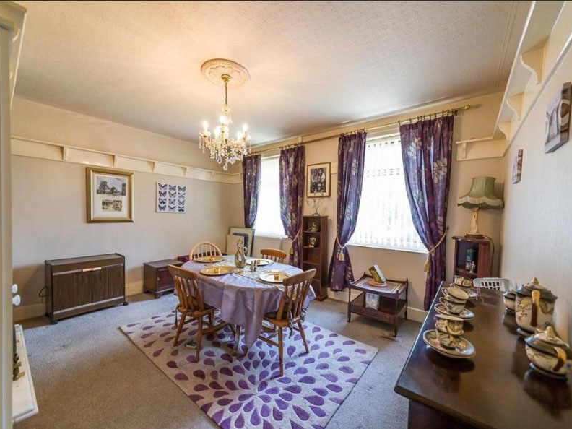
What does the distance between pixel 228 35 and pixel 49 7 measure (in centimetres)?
130

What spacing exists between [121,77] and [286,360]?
3.03m

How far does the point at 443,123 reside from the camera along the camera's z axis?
256 centimetres

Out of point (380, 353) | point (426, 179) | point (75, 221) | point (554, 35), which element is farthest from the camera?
point (75, 221)

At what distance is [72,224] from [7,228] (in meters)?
3.21

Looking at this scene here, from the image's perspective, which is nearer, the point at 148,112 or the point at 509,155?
the point at 509,155

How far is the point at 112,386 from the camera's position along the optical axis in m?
1.78

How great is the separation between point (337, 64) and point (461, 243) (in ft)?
7.19

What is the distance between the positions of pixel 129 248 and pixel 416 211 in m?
4.14

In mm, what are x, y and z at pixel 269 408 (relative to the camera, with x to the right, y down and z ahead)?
(-107, 1316, 1570)

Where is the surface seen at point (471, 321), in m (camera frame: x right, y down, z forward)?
(1.00, 0.58, 1.22)

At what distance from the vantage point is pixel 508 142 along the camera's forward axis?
6.97ft

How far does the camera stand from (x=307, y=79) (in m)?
2.17

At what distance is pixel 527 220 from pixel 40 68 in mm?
4001

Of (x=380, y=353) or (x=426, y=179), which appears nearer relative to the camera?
(x=380, y=353)

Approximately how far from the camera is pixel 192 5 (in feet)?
1.88

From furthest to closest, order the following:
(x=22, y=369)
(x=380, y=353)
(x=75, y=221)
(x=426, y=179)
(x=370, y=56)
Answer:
(x=75, y=221) → (x=426, y=179) → (x=380, y=353) → (x=370, y=56) → (x=22, y=369)

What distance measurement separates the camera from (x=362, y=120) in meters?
3.16

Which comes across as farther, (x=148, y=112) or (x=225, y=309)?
(x=148, y=112)

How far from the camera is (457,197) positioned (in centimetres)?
257

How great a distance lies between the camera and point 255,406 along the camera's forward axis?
1589mm

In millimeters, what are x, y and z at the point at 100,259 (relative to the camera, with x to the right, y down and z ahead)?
(-2406, 589, 3064)

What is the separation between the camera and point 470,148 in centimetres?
248
